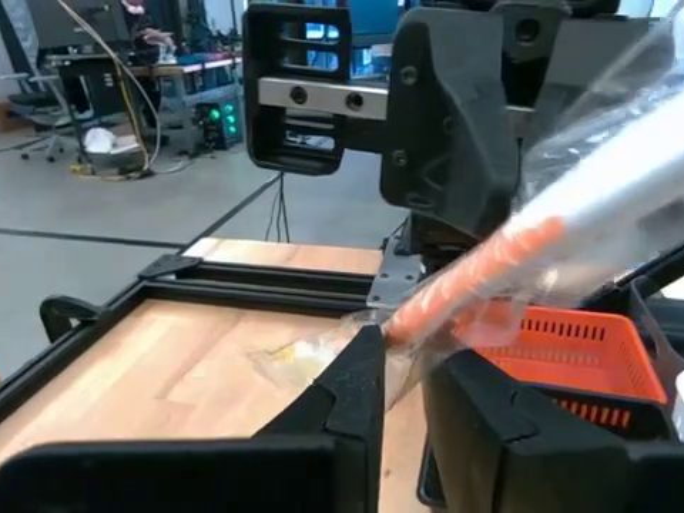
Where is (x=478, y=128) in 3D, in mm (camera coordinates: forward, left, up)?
(100, -30, 28)

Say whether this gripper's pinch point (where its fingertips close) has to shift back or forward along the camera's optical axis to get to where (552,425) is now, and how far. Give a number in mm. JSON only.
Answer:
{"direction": "back", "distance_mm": 48}

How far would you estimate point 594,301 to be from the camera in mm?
432

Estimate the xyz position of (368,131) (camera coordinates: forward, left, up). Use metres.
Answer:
(0.164, -0.009, 0.044)

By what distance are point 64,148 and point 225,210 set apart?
8.708ft

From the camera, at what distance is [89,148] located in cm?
407.7

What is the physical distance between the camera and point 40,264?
2.610m

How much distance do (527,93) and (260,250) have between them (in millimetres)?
561

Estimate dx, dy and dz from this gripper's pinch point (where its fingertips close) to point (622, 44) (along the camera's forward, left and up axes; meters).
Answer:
(0.008, -0.059, 0.075)

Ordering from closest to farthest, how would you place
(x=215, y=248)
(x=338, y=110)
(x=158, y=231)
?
(x=338, y=110)
(x=215, y=248)
(x=158, y=231)

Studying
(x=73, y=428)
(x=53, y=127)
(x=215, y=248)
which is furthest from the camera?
(x=53, y=127)

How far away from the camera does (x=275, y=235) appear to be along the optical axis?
283.1cm

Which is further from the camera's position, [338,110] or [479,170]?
[338,110]

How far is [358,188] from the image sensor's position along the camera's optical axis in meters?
3.496

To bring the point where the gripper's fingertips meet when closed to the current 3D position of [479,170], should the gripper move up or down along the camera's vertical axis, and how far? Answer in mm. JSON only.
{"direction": "up", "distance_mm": 38}

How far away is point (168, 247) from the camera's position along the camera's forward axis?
2.769m

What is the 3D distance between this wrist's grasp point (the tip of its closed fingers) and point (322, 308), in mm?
414

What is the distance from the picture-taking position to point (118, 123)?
4.251m

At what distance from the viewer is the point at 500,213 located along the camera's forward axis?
0.089 m

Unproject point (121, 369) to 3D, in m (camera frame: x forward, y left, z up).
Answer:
(0.451, 0.214, -0.110)

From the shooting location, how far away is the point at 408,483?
326mm

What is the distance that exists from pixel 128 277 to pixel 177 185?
5.139 ft

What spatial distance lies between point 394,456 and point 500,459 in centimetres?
31.5

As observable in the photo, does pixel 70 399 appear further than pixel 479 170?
Yes

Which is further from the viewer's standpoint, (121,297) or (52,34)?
(52,34)

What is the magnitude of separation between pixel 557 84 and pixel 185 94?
15.639 ft

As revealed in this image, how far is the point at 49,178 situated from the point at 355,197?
285.0cm
